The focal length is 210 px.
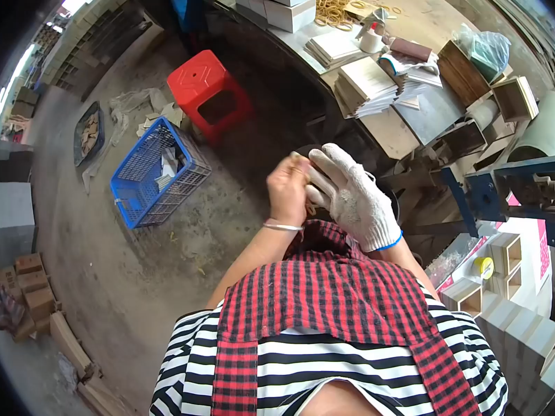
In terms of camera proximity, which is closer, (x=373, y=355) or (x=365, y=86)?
(x=373, y=355)

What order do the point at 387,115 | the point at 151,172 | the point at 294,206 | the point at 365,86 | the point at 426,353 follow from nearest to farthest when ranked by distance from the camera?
the point at 426,353
the point at 294,206
the point at 365,86
the point at 387,115
the point at 151,172

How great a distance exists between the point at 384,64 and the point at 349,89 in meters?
0.12

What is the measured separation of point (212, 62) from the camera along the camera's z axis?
84.9 cm

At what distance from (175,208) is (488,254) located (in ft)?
5.82

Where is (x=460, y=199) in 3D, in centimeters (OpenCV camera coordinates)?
(54.2, -3.5, 46.5)

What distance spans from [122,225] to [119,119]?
3.255 ft

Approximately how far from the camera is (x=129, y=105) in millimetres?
1472

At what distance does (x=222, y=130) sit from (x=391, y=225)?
3.946 ft

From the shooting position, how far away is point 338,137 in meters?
1.23

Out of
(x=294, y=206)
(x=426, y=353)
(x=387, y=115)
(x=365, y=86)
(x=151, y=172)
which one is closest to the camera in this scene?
(x=426, y=353)

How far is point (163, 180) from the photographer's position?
1.29m

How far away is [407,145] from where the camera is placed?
0.50 m

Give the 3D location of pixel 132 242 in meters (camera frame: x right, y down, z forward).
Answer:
(-1.191, 0.257, 1.426)

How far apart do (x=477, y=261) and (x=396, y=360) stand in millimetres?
745

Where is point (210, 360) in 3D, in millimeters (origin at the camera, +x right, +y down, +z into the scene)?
(-64, 135, 149)

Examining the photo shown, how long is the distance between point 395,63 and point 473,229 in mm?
528

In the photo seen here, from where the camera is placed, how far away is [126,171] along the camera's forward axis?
119.7 cm

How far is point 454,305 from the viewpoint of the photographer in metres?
0.45

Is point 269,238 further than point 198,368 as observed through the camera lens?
Yes

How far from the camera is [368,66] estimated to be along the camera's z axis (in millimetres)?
427

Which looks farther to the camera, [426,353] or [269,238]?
[269,238]

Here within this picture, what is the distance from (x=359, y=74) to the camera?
1.401 feet
